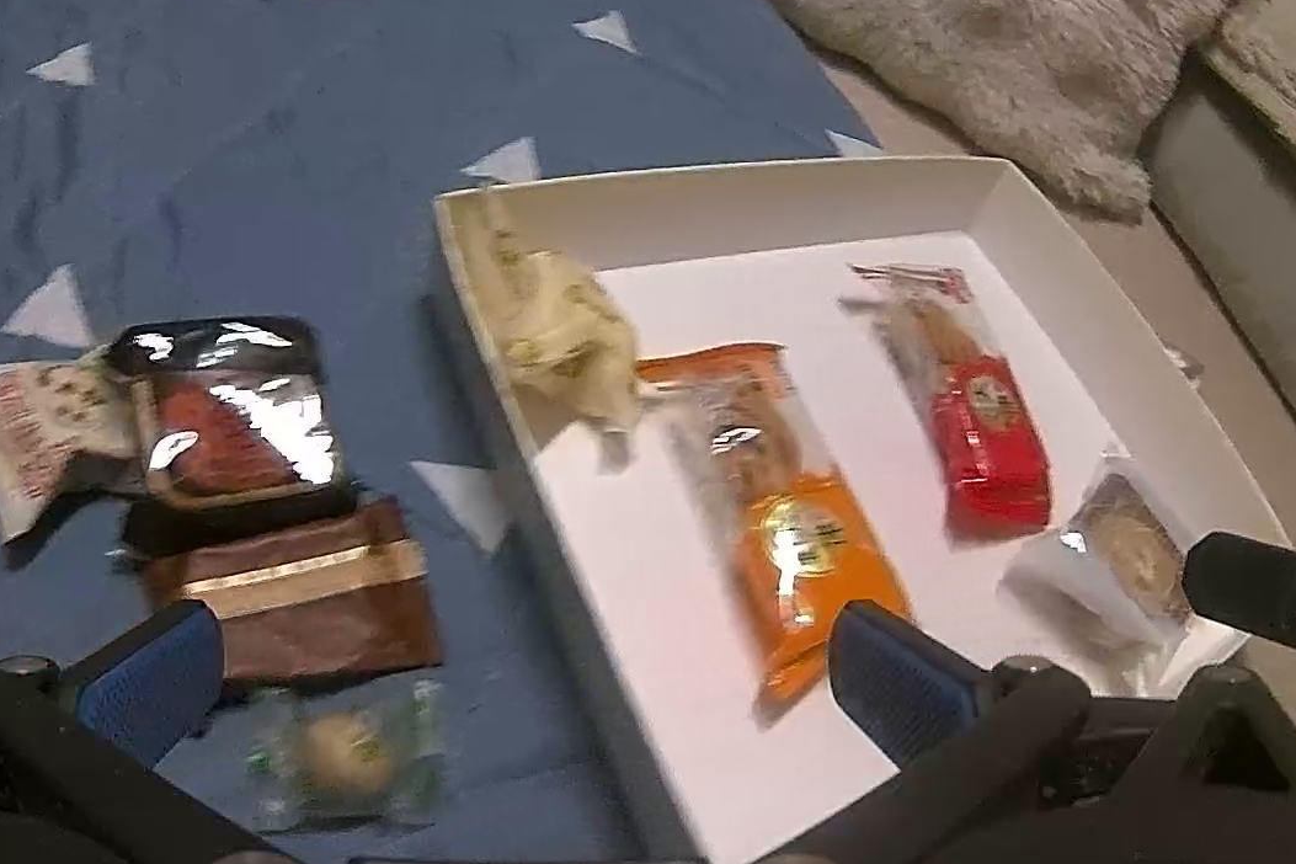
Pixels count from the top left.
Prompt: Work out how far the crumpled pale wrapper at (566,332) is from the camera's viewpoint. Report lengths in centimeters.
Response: Its depth is about 30 centimeters.

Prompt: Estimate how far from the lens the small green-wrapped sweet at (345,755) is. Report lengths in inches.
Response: The camera is 9 inches from the small green-wrapped sweet at (345,755).

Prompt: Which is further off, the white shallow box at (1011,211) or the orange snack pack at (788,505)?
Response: The white shallow box is deeper.

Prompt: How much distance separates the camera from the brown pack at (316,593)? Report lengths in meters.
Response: Approximately 0.27 meters.

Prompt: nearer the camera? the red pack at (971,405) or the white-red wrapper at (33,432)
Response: The closer one is the white-red wrapper.

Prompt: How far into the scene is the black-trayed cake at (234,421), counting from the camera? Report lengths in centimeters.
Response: Estimated at 28 centimeters.

